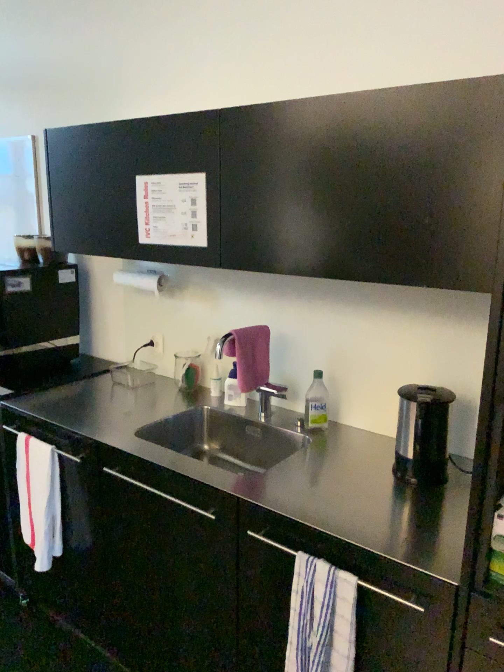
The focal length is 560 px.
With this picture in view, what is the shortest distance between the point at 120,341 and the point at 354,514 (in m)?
1.52

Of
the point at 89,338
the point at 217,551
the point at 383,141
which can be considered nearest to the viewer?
the point at 383,141

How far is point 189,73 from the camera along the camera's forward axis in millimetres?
2047

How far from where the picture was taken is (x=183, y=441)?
6.59ft

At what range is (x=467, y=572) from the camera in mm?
1092

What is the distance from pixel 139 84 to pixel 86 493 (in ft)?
5.10

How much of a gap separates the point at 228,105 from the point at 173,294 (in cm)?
76

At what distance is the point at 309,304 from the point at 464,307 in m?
0.52

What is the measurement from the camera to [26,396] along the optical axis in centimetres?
213

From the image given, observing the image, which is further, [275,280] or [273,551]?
[275,280]

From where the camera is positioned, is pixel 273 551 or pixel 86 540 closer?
pixel 273 551

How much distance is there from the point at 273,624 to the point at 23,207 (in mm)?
2263

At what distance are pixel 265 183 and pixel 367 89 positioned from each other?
1.40 feet

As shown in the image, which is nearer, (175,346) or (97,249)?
(97,249)

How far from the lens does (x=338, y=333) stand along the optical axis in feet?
6.11

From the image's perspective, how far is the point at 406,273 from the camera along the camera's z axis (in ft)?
4.32

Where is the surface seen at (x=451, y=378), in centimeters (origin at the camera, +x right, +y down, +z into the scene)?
(59, 14, 164)

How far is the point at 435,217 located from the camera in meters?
1.25

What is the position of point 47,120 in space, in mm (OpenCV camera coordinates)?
(-949, -968, 2604)

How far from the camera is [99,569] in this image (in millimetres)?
1854

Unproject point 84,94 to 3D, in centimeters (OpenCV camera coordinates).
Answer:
(-72, -101, 241)

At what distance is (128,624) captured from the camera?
5.94 ft

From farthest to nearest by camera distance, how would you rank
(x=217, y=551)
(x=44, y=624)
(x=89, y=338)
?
(x=89, y=338) > (x=44, y=624) > (x=217, y=551)
